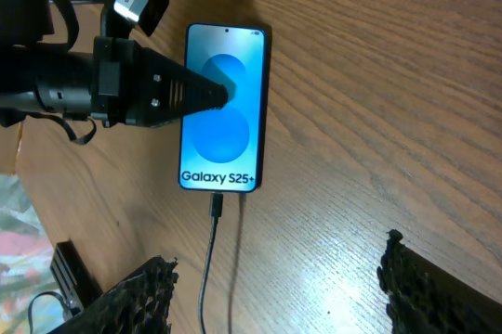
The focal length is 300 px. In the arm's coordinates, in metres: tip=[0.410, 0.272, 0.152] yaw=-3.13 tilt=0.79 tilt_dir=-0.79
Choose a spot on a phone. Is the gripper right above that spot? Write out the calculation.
Phone: pixel (223, 133)
Where the gripper would land: (388, 231)
Offset right in the picture ≈ -0.137 m
Offset up in the picture ≈ 0.085 m
Picture right, in the arm's axes = (cos(yaw), sin(yaw)) = (cos(-3.13), sin(-3.13)) = (-1.000, -0.012)
Picture up, in the arm's axes = (-sin(yaw), cos(yaw)) = (0.012, -1.000)
Move = offset right * picture right + offset up * picture up = -0.137 * (-1.000, -0.012) + 0.085 * (0.012, -1.000) = (0.138, -0.083) m
New position = tip + move = (0.410, 0.272) + (0.138, -0.083) = (0.548, 0.189) m
Length of the move = sqrt(0.138^2 + (-0.083)^2) = 0.161 m
Lined up (within 0.02 m)? 0.161 >= 0.02, so no
